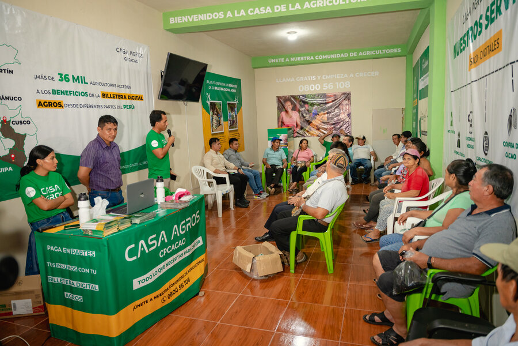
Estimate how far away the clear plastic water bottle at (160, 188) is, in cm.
304.5
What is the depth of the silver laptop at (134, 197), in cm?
278.3
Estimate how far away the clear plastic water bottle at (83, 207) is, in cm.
239.5
